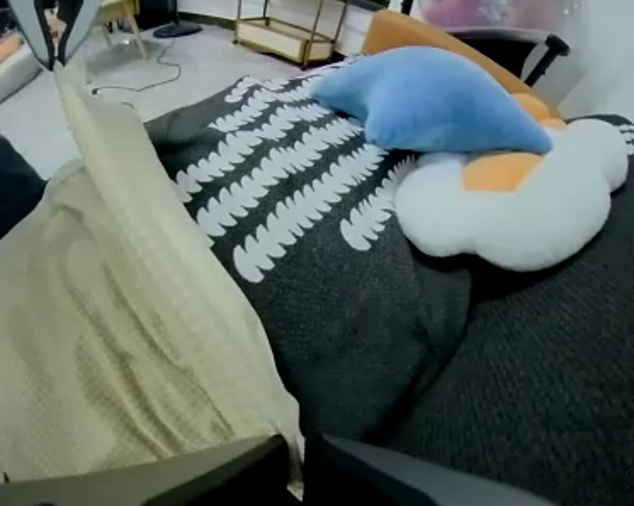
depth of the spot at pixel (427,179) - 0.32 m
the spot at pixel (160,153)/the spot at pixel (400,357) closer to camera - The spot at pixel (400,357)
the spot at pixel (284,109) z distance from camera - 0.40 m
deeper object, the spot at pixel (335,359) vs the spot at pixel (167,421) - The spot at pixel (335,359)
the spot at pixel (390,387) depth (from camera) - 0.22 m
